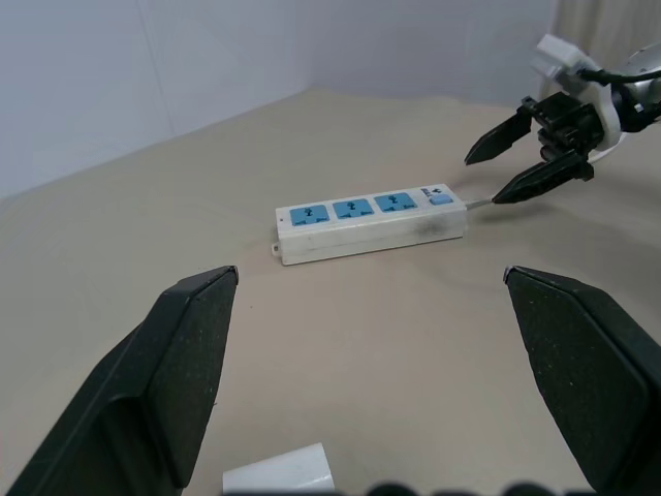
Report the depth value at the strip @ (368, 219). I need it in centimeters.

About 36.7 cm.

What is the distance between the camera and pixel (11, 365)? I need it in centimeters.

About 28.6 cm.

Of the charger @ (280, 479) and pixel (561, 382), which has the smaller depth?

Pixel (561, 382).

